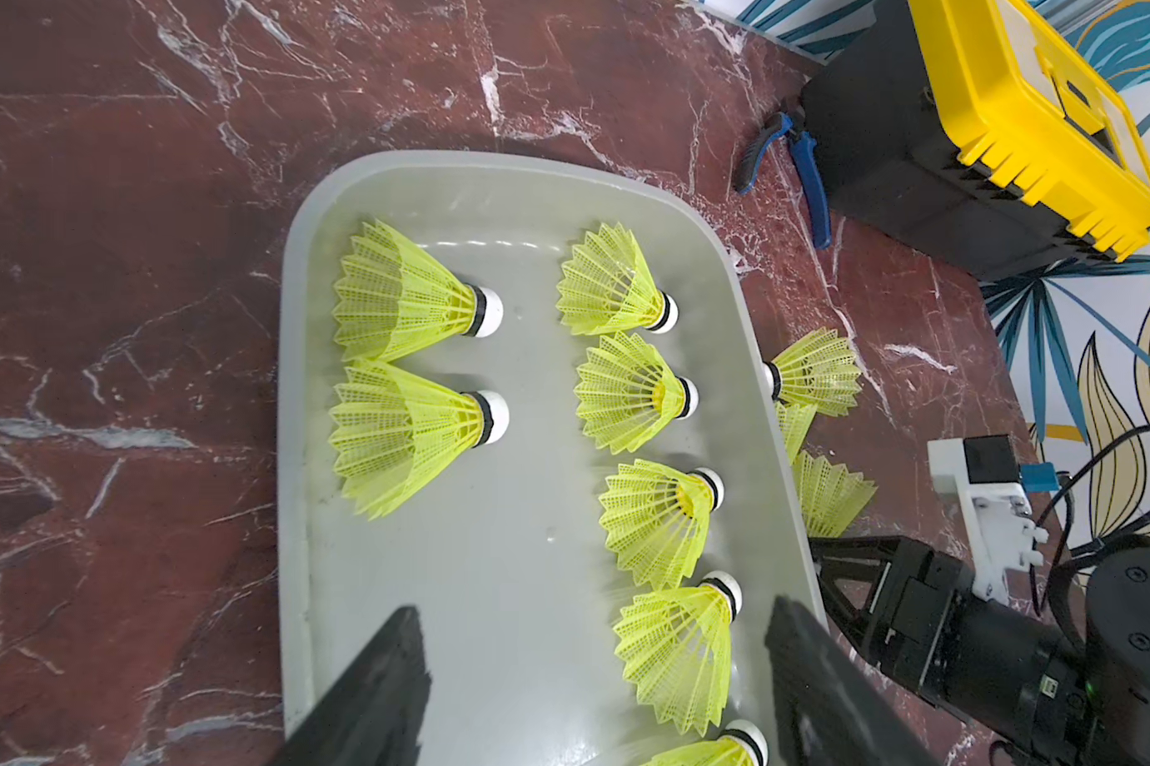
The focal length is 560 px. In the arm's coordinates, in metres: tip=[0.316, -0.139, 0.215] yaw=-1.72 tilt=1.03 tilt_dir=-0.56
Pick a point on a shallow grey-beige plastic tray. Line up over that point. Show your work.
Shallow grey-beige plastic tray: pixel (540, 733)
Where the gripper would land: (347, 600)
Offset right in the image ≈ 0.097 m
Offset up in the image ≈ -0.055 m
Image right, in the arm's axes = (cos(yaw), sin(yaw)) = (cos(-1.72), sin(-1.72)) = (-0.149, -0.989)
Image up, in the arm's axes = (-sin(yaw), cos(yaw)) = (0.989, -0.149)
Move = offset right · image right + offset up · image up = 0.097 · (-0.149, -0.989) + (-0.055) · (0.989, -0.149) = (-0.069, -0.088) m
Goal = tip + move = (0.316, -0.139) + (-0.069, -0.088) = (0.247, -0.227) m
Distance to move = √((-0.069)² + (-0.088)²) = 0.112 m
Lined up to begin with (within 0.02 m)? 0.112 ≥ 0.02, so no
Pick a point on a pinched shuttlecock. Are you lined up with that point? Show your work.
Pinched shuttlecock: pixel (674, 629)
Where the gripper would land: (347, 600)
Offset right in the image ≈ 0.162 m
Offset up in the image ≈ -0.014 m
Image right, in the arm's axes = (cos(yaw), sin(yaw)) = (cos(-1.72), sin(-1.72)) = (-0.149, -0.989)
Image up, in the arm's axes = (-sin(yaw), cos(yaw)) = (0.989, -0.149)
Move = offset right · image right + offset up · image up = 0.162 · (-0.149, -0.989) + (-0.014) · (0.989, -0.149) = (-0.038, -0.158) m
Goal = tip + move = (0.316, -0.139) + (-0.038, -0.158) = (0.278, -0.297) m
Distance to move = √((-0.038)² + (-0.158)²) = 0.163 m
Lined up (within 0.02 m)? 0.163 ≥ 0.02, so no
